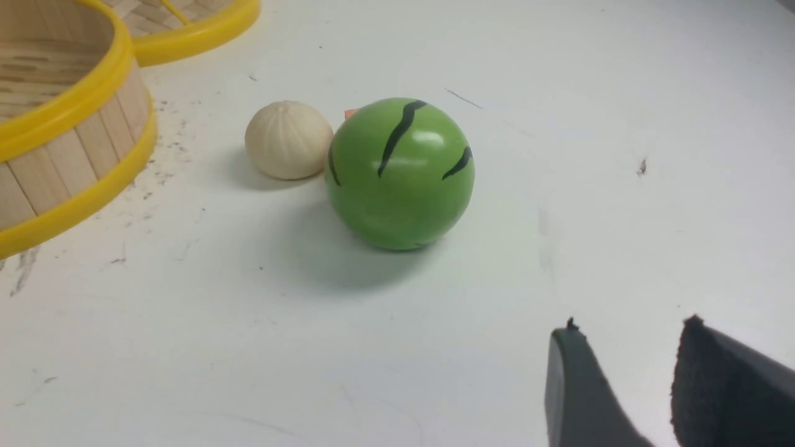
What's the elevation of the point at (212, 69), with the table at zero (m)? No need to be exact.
0.00 meters
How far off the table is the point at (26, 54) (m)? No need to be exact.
0.03 meters
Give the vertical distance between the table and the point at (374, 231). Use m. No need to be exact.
0.03 meters
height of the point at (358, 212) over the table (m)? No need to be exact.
0.04 meters
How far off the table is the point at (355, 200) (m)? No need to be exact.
0.05 meters
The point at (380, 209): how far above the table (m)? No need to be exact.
0.04 meters
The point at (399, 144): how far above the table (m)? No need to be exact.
0.07 meters
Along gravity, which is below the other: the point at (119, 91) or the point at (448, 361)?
The point at (448, 361)
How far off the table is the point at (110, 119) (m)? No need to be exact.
0.04 meters
